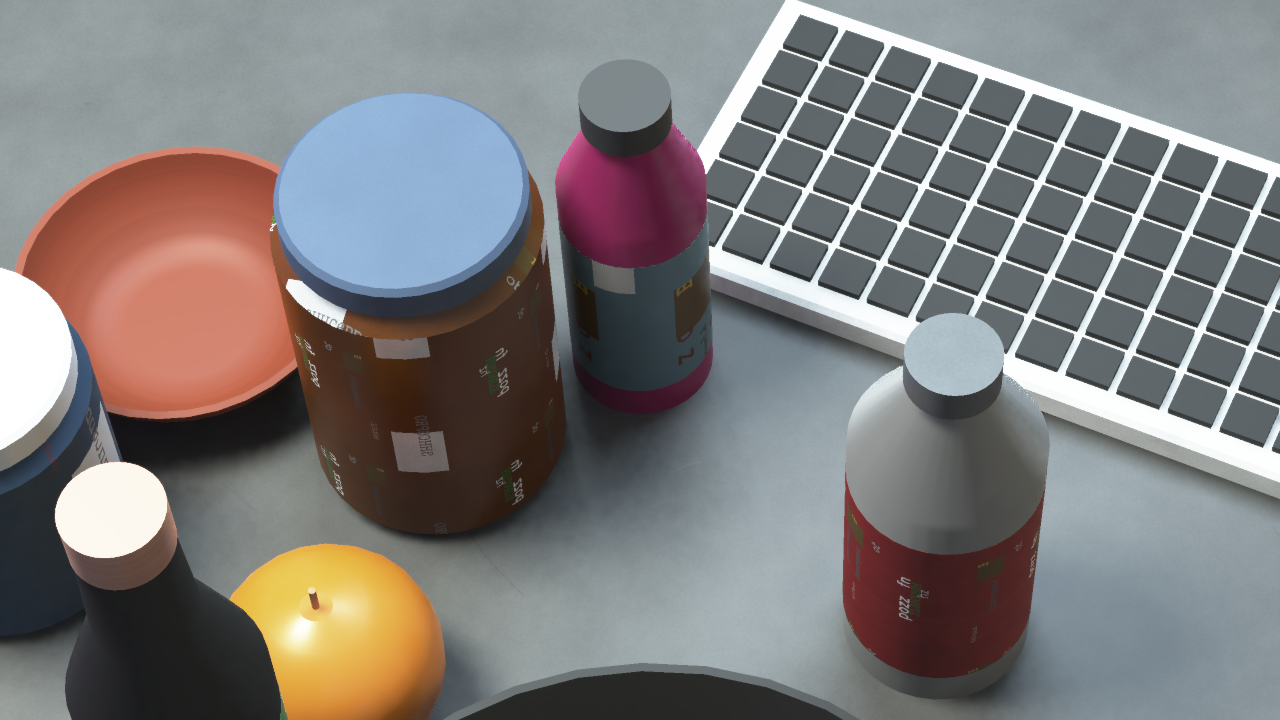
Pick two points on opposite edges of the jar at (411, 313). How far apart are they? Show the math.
Real size ≈ 8.7 cm
Opposite edges: (288, 327), (552, 298)
Apparent size = √((552 - 288)² + (327 - 298)²) = 266 px
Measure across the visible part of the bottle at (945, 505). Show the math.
Real size ≈ 6.1 cm
Opposite edges: (845, 495), (1041, 516)
Apparent size = √((1041 - 845)² + (516 - 495)²) = 197 px
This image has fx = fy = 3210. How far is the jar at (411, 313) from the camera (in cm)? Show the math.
Depth = focal length · real size / apparent size = 3210 · 8.7 / 266 = 105.0 cm
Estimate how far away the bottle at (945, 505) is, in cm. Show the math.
Depth = focal length · real size / apparent size = 3210 · 6.1 / 197 = 99.4 cm
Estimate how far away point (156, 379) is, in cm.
115.4
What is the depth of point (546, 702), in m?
1.03
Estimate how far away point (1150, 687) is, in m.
1.07
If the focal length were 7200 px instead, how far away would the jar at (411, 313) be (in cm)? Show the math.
Depth = focal length · real size / apparent size = 7200 · 8.7 / 266 = 235.5 cm
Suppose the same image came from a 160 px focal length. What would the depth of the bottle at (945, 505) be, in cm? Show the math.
Depth = focal length · real size / apparent size = 160 · 6.1 / 197 = 5.0 cm
